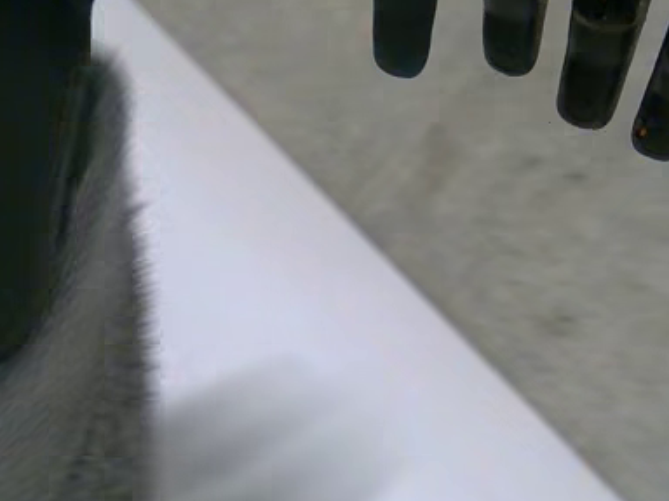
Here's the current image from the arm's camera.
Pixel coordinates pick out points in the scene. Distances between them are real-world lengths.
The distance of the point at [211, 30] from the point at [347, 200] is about 9 inches.
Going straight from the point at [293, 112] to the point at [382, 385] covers 12 inches.
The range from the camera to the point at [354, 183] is 26 inches.
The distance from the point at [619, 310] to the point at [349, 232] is 10 inches.
